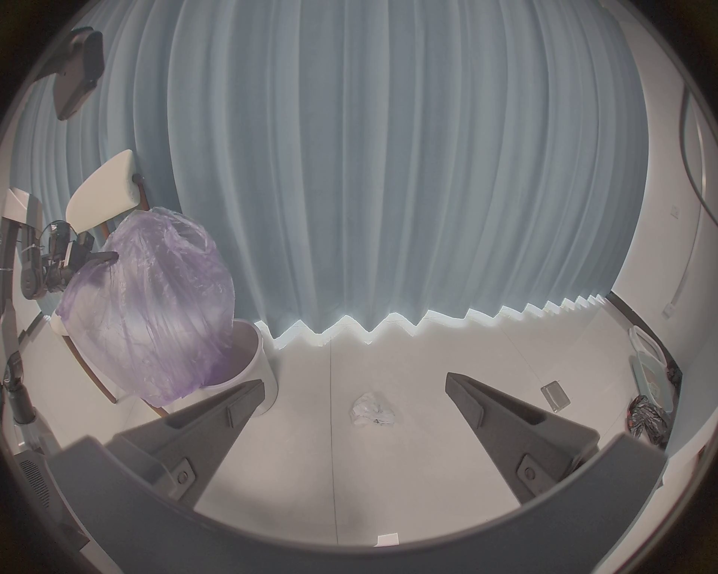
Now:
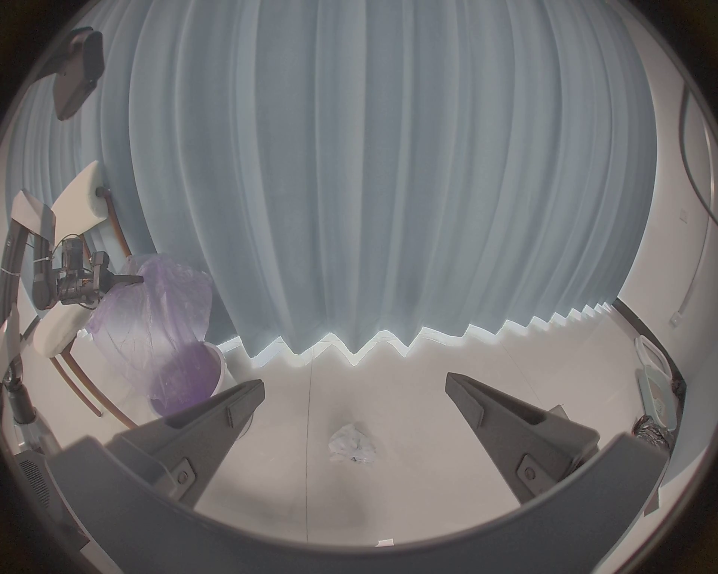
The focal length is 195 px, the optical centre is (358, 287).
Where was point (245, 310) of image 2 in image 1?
[272, 292]
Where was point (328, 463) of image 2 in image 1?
[351, 428]
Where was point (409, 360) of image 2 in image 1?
[417, 338]
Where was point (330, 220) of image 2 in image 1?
[353, 213]
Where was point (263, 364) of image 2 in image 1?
[284, 346]
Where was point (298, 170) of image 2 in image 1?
[329, 170]
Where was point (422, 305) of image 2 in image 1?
[429, 288]
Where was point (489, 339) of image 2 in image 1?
[488, 322]
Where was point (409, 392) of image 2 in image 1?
[419, 365]
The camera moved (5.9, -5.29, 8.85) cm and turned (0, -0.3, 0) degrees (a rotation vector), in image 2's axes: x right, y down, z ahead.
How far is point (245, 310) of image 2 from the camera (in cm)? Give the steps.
In image 1: (272, 292)
Lens distortion: too large to triangulate
Depth by eye ≈ 55.1 cm
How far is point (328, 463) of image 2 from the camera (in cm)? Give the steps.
In image 1: (351, 428)
Lens distortion: too large to triangulate
Depth by eye ≈ 39.5 cm
